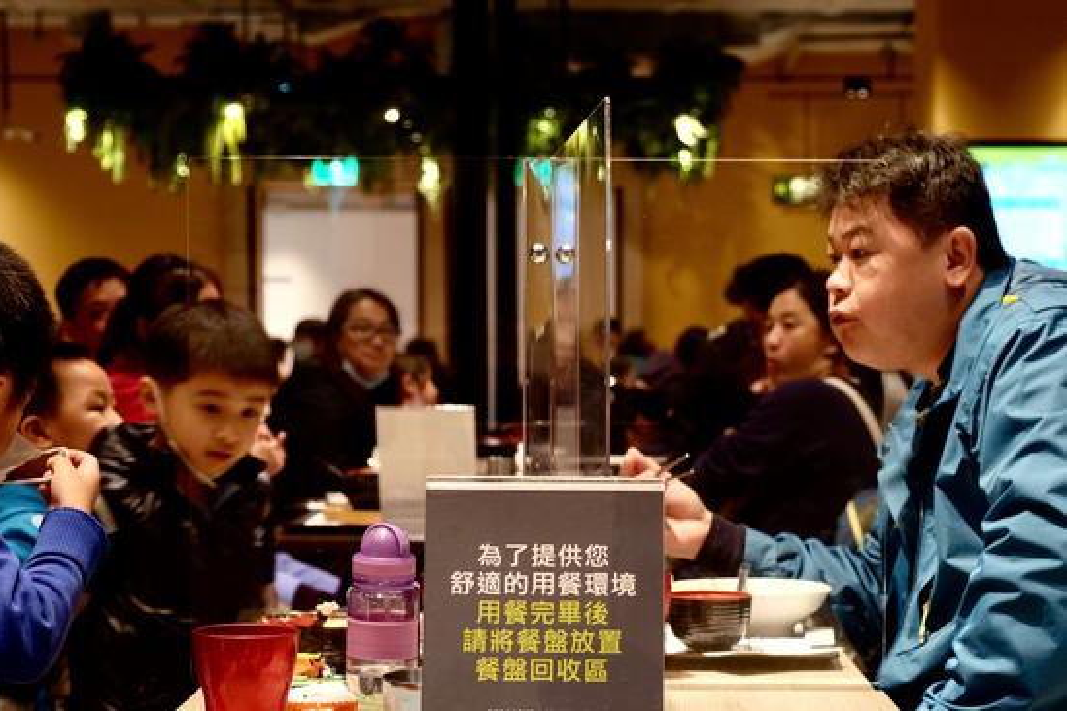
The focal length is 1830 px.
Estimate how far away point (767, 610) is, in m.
2.590
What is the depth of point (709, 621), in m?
2.469
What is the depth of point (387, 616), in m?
2.197
